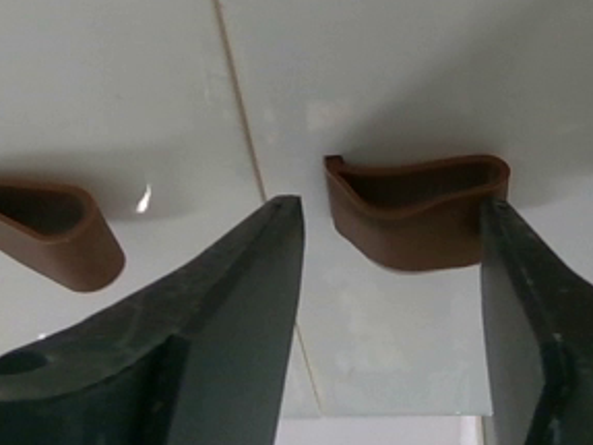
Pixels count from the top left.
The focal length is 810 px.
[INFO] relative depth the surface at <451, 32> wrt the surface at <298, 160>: -2.9 centimeters
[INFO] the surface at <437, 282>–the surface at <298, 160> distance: 5.3 centimeters
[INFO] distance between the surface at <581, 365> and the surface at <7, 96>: 10.7 centimeters
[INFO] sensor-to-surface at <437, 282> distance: 18.4 centimeters
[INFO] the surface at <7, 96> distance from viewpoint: 14.2 centimeters
